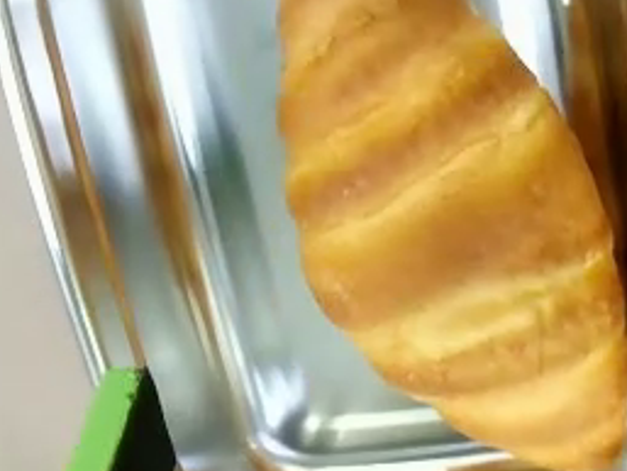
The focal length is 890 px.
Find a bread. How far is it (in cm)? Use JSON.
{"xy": [440, 194], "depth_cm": 17.4}
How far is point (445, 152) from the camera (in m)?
0.174
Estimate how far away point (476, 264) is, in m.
0.174
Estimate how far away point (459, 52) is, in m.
0.174
